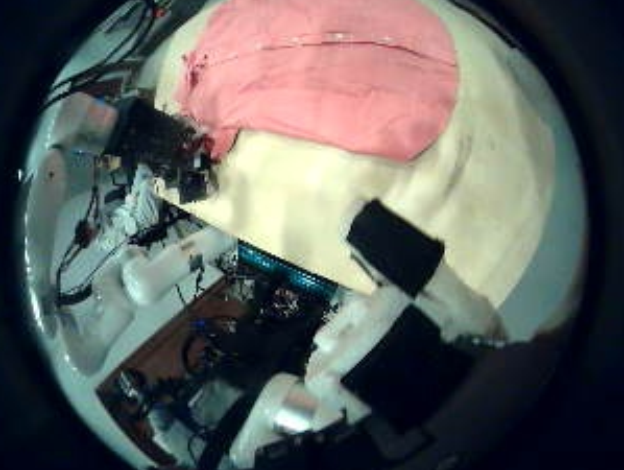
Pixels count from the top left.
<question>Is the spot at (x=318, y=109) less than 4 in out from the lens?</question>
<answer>No.</answer>
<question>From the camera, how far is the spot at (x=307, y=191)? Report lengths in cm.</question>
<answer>27.1 cm.</answer>
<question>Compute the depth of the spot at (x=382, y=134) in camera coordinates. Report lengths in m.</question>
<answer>0.180 m.</answer>
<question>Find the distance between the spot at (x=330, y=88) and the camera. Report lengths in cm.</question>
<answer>17.5 cm.</answer>
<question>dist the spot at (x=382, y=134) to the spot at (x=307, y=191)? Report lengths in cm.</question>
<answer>15.0 cm.</answer>
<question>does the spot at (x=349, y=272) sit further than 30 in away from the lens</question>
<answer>No.</answer>
